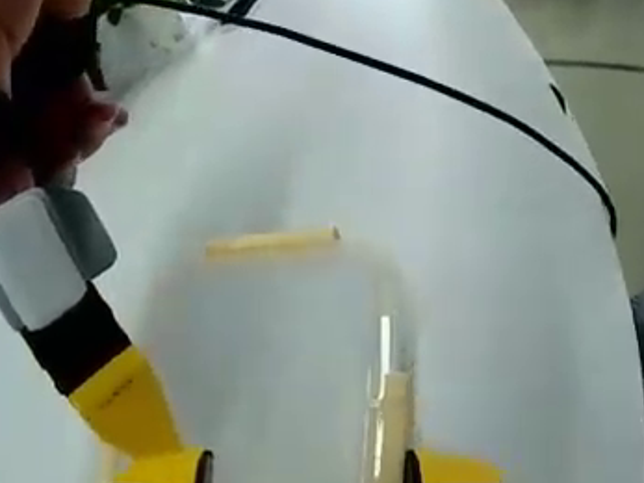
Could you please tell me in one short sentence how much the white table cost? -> I'm sorry, but the photo can't show what the table cost.
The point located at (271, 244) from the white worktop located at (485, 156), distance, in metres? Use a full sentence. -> A string stretched from the point located at (271, 244) to the white worktop located at (485, 156) would measure 0.164 meters.
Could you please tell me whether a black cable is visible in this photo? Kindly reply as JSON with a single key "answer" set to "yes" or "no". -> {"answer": "yes"}
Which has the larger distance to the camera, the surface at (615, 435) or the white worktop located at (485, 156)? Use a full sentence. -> Checking the surface at (615, 435) against the white worktop located at (485, 156), the farther from the camera turns out to be the white worktop located at (485, 156).
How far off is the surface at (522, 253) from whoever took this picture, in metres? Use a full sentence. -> Along the camera's viewing axis, the surface at (522, 253) is 0.213 meters out.
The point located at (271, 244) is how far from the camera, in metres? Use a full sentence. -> The distance from the camera to the point located at (271, 244) comes out to 0.265 meters.
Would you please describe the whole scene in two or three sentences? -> The view looks down on a white surface with a curved edge, where a pale tan stick-like piece lies near a clear, shiny tube-like object. Yellow and black parts, probably belonging to the gripper, show at the bottom and left, with part of a hand at the upper left. A thin black cable curves across the top towards the right.
